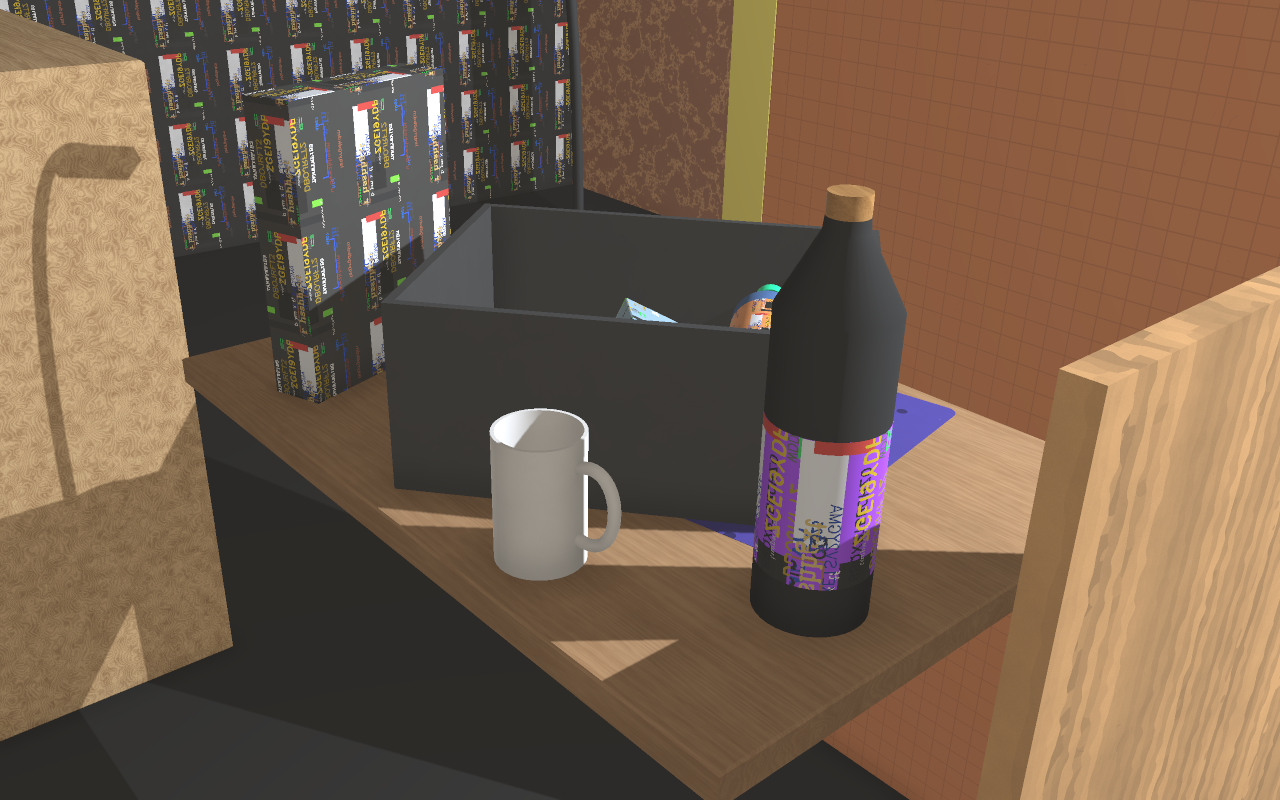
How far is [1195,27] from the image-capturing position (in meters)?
1.256

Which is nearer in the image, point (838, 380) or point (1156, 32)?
point (838, 380)

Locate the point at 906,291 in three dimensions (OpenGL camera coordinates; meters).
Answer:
(0.375, 0.153, -1.641)

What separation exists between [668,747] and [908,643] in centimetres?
19.9

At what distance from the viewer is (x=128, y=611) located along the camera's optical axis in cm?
205.6

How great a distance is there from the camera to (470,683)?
7.052ft

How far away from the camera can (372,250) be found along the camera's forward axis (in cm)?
116.9

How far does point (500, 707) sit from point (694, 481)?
4.170 feet

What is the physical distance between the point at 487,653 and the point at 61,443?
0.840 meters

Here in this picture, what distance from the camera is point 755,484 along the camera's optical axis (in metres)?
0.946

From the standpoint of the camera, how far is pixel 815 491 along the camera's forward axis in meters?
0.778

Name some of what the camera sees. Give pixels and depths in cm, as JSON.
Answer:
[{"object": "mug", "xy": [545, 494], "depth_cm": 85.2}, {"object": "box", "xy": [344, 213], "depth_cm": 112.1}]

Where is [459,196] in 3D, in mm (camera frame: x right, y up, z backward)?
(-777, 876, -5020)

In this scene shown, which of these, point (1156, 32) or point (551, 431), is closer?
point (551, 431)

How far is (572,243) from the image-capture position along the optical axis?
1194 mm

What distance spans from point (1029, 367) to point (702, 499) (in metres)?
0.736

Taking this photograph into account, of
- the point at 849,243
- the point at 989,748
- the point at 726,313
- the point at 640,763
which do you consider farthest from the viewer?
the point at 640,763

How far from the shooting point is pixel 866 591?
832 mm
